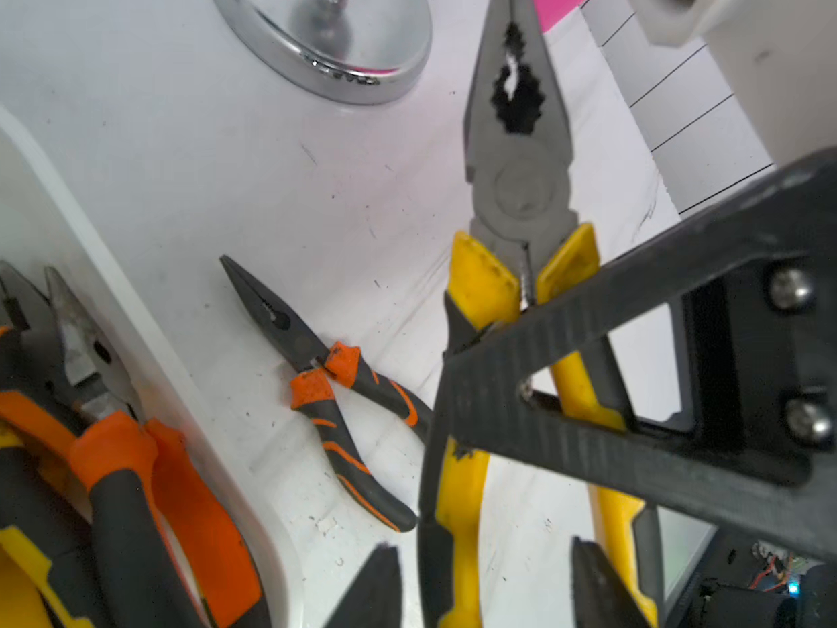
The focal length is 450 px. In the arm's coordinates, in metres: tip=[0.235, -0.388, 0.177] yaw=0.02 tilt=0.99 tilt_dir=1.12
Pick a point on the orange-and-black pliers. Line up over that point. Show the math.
Orange-and-black pliers: at (320, 361)
Spot straight below the gripper: (286, 523)
Error right in the image ~ 0.003 m
Error up in the image ~ 0.074 m
Image right, in the arm's axes = (cos(yaw), sin(yaw)) = (cos(0.02), sin(0.02)) = (1.000, 0.020)
Image up, in the arm's axes = (-sin(yaw), cos(yaw)) = (-0.020, 1.000)
Move = error right * image right + error up * image up = 0.003 * (1.000, 0.020) + 0.074 * (-0.020, 1.000) = (0.002, 0.074) m
Target = tip + move = (0.235, -0.388) + (0.002, 0.074) = (0.237, -0.314) m
Length of the move = sqrt(0.002**2 + 0.074**2) = 0.074 m
Lined up to begin with (within 0.02 m)? 0.074 >= 0.02, so no
